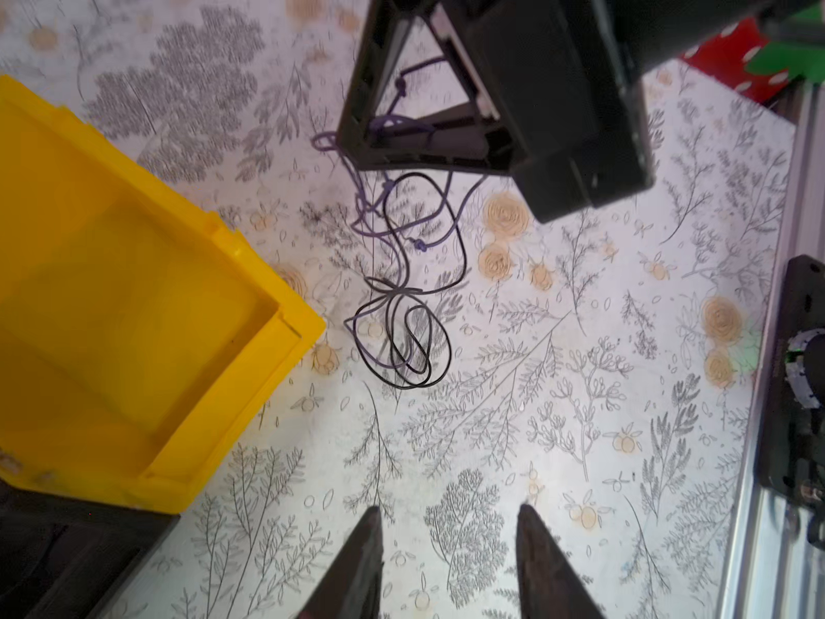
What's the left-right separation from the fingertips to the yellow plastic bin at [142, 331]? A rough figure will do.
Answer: 8 inches to the left
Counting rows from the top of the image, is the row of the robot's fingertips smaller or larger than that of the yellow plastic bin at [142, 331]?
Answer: larger
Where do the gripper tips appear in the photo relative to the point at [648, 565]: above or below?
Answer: above
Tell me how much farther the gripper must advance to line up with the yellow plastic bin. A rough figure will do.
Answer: 5 inches
